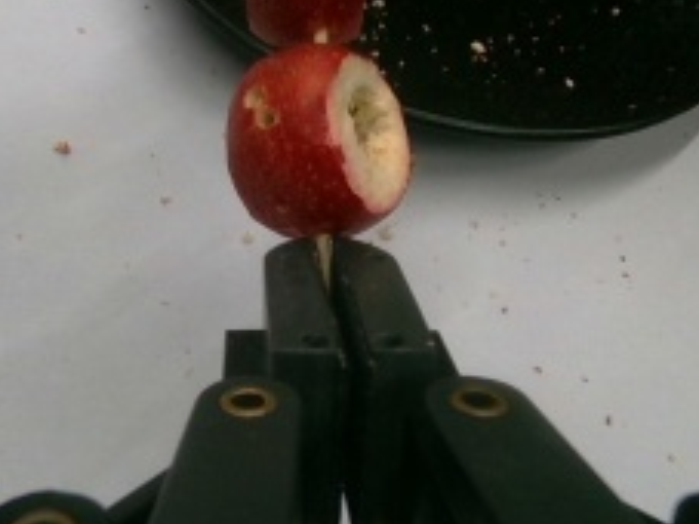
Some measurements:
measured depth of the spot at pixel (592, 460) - 16.1 centimeters.
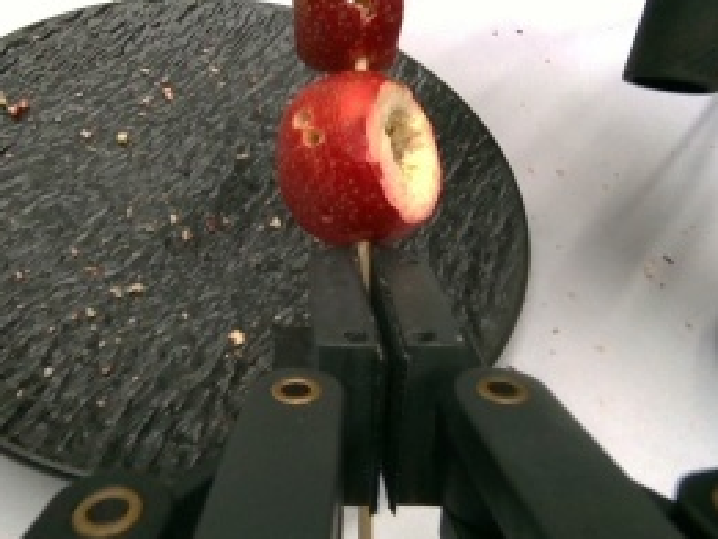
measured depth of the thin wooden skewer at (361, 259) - 9.4 centimeters.
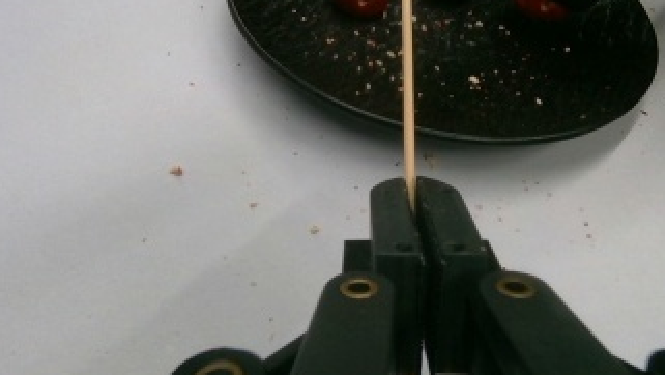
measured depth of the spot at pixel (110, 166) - 17.1 centimeters.
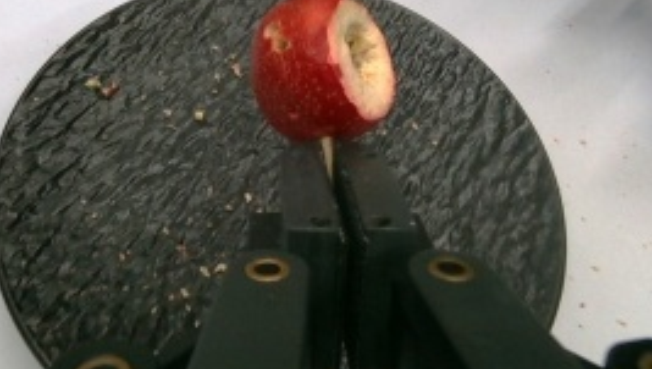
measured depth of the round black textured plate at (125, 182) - 19.1 centimeters.
